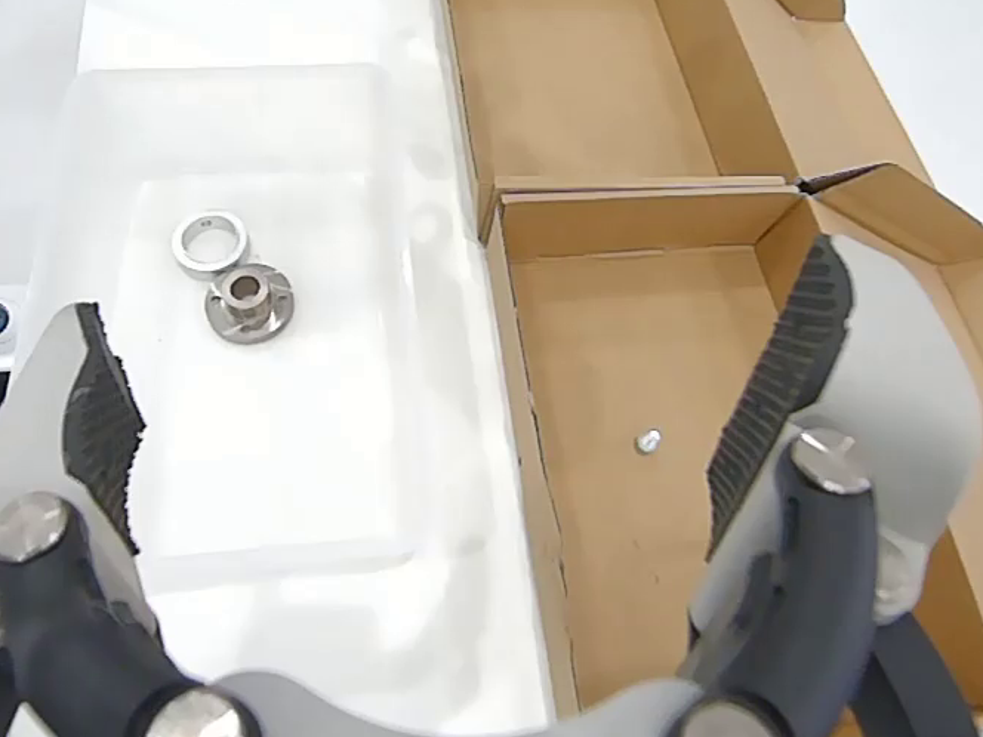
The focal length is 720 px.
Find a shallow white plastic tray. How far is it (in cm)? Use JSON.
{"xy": [279, 459], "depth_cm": 42.2}
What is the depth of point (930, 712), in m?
0.069
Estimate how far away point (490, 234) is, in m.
0.476
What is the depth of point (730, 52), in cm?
56.9
